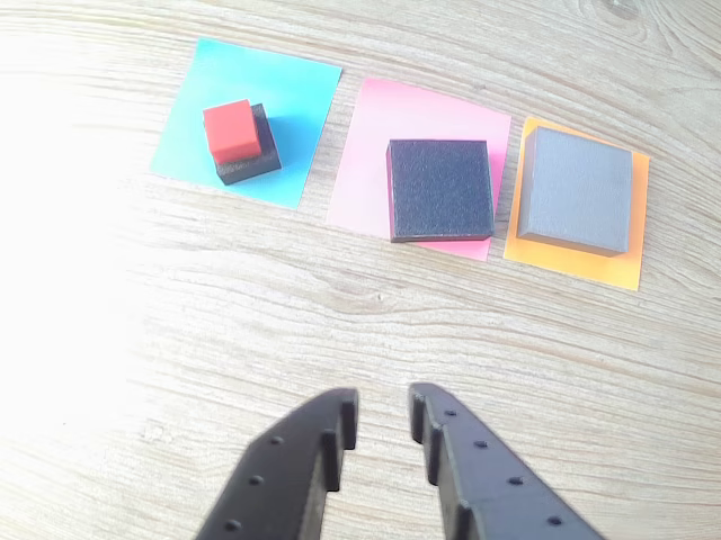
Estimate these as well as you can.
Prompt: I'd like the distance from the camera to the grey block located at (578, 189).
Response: 0.318 m.

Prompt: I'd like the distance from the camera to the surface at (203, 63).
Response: 0.332 m.

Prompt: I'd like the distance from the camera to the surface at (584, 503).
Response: 0.289 m.

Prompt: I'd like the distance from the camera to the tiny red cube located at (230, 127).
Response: 0.295 m.

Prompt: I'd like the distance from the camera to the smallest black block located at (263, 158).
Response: 0.306 m.

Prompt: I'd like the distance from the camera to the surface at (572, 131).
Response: 0.348 m.

